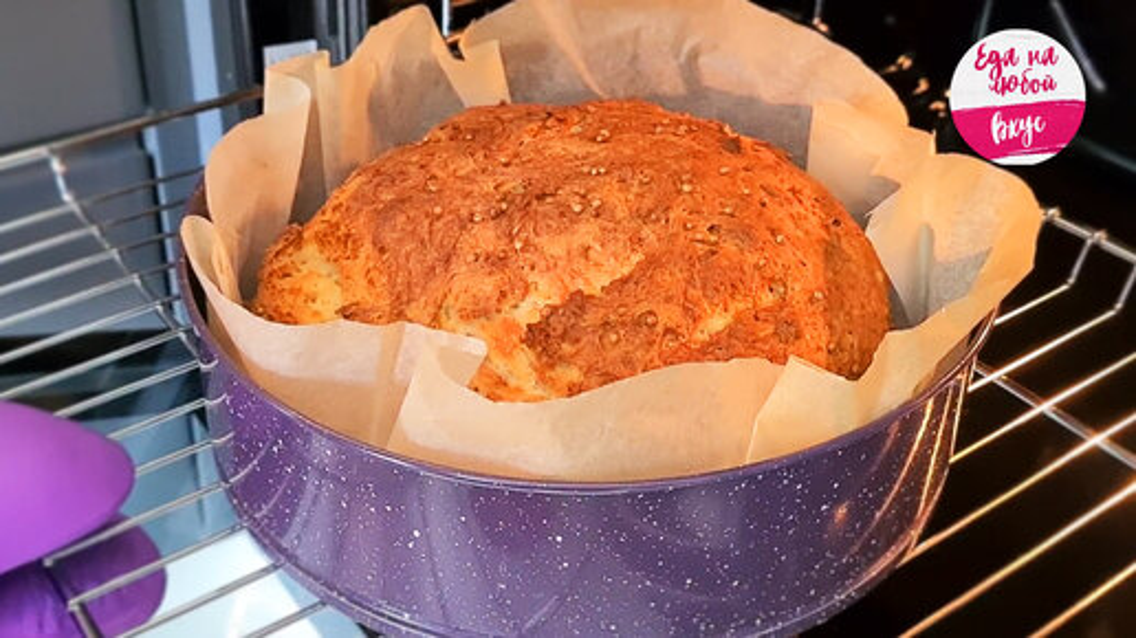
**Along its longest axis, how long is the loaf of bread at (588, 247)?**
190 mm

